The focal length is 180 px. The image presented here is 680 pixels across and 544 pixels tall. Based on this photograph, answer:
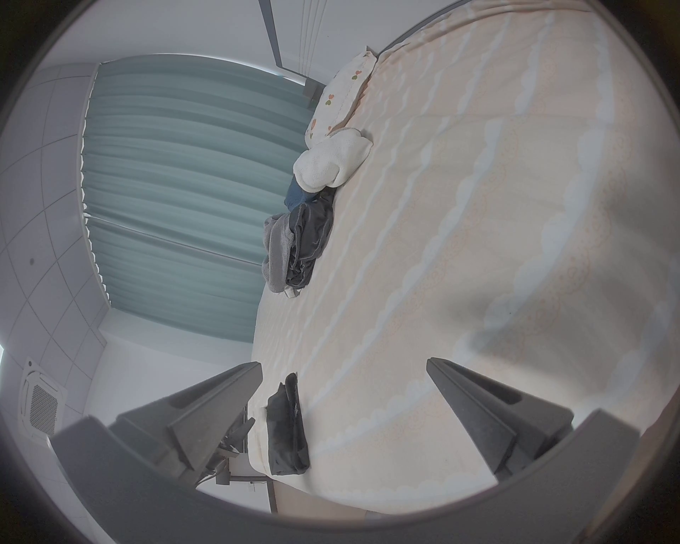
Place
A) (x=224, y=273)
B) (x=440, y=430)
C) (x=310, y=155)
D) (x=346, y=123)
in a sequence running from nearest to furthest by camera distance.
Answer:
(x=440, y=430)
(x=310, y=155)
(x=346, y=123)
(x=224, y=273)

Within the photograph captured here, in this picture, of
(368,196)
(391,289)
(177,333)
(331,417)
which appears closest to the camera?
(391,289)

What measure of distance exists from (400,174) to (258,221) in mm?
1694

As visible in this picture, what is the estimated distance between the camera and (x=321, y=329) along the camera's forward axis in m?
0.313

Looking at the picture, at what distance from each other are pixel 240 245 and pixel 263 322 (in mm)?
997

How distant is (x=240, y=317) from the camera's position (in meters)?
2.357

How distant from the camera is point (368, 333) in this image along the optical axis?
0.200m

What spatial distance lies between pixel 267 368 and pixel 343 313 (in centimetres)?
64.0

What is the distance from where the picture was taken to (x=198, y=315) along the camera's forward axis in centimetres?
213.3

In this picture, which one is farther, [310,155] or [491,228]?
[310,155]

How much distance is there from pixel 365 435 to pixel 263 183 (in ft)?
5.668

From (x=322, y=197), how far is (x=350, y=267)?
0.231 metres

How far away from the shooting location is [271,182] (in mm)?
1443

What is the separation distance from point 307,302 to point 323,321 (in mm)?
105

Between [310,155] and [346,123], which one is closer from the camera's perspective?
[310,155]

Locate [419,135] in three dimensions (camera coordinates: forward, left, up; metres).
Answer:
(0.189, -0.101, 0.173)

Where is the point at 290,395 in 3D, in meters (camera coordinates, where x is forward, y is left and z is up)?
(0.345, 0.106, -0.263)

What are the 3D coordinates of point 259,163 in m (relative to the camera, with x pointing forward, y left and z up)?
(1.320, 0.664, 0.910)

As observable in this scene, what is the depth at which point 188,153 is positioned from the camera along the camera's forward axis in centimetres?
107.9

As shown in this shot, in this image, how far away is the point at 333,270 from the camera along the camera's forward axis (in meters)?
0.331

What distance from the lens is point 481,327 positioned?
0.096 metres

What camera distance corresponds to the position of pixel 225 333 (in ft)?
8.144

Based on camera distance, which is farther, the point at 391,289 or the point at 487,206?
the point at 391,289
